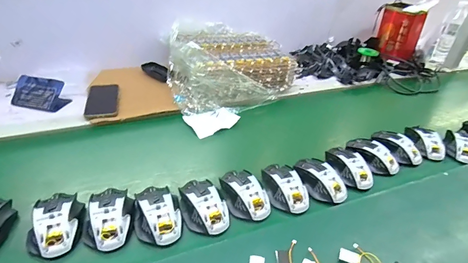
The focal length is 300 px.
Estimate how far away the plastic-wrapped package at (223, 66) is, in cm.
89.7
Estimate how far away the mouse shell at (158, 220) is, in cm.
50.1
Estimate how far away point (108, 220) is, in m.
0.47
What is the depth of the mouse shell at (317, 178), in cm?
58.8
